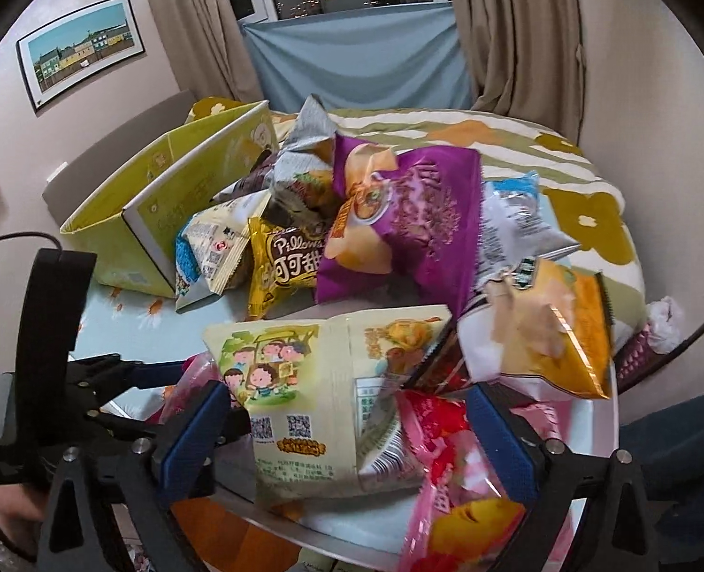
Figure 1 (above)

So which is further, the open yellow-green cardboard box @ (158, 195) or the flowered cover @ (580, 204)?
The flowered cover

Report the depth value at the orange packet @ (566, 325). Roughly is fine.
About 10 cm

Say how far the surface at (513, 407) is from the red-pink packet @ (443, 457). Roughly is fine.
About 4 cm

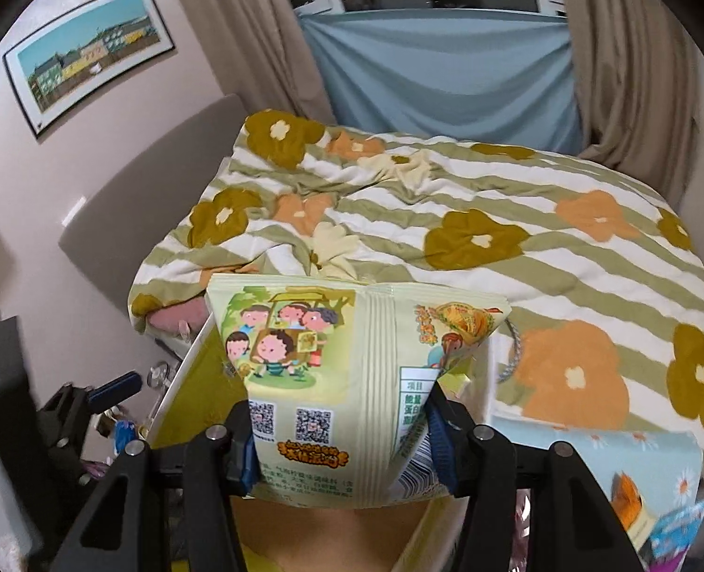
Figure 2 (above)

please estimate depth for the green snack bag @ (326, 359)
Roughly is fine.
About 8 cm

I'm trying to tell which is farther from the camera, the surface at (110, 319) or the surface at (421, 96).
The surface at (421, 96)

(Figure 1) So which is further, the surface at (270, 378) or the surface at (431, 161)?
The surface at (431, 161)

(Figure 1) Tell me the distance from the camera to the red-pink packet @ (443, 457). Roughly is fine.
About 11 cm

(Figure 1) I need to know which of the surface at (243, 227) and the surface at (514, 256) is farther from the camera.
The surface at (243, 227)

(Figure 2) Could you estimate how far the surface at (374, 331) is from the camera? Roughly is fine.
About 9 cm

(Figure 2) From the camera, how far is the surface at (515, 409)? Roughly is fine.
About 38 cm

